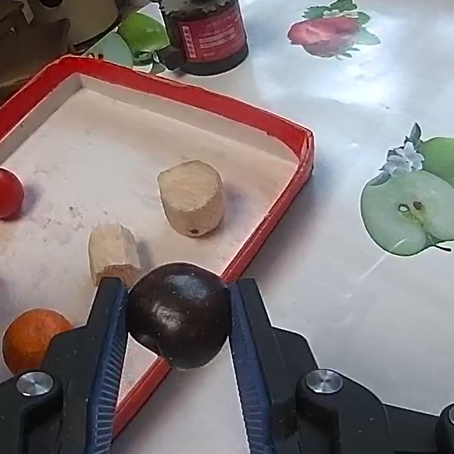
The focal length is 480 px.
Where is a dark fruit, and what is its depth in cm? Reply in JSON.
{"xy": [176, 305], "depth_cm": 11.4}
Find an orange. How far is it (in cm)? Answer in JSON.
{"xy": [25, 344], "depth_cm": 19.6}
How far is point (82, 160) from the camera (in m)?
0.31
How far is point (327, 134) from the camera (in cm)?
28.2
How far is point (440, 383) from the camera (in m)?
0.17
